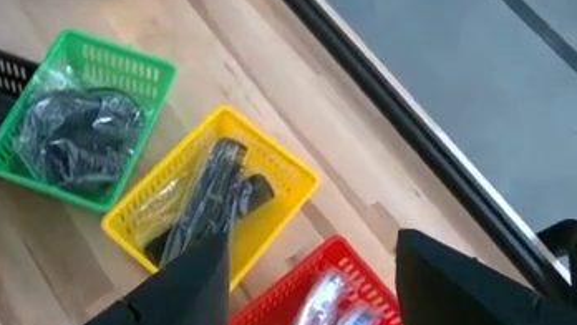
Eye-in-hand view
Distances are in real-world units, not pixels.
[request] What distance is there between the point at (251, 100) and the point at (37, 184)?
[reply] Roughly 0.225 m.
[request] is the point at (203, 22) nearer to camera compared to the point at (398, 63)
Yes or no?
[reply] Yes.
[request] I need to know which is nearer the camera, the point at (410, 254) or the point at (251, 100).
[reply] The point at (410, 254).
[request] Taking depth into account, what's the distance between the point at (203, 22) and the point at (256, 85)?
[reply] Roughly 0.096 m.
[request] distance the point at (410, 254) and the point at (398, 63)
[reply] Roughly 1.654 m.
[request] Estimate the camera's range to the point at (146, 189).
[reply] Roughly 0.444 m.
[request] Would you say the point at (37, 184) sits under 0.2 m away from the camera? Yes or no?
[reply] No.
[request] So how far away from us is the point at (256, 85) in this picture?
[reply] Roughly 0.561 m.
